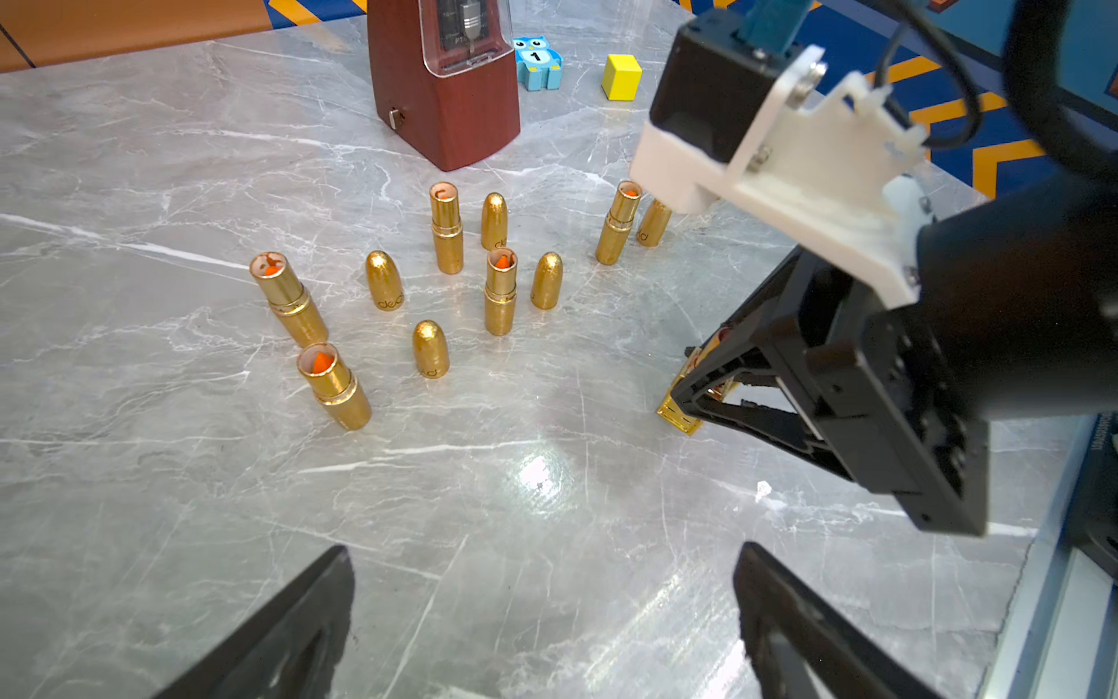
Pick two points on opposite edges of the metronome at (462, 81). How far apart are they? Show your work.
Physical span: about 11.9 cm
Opposite edges: (373, 88), (516, 77)
Span in the image = sqrt((516 - 373)^2 + (88 - 77)^2) = 143 px
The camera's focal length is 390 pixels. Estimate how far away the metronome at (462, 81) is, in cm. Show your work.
Depth = focal length * physical span / span in the image = 390 * 11.9 / 143 = 32.5 cm
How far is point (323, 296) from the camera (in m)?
0.251
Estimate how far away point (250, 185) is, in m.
0.291
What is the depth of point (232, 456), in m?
0.198
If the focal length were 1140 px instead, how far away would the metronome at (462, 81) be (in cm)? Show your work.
Depth = focal length * physical span / span in the image = 1140 * 11.9 / 143 = 94.9 cm
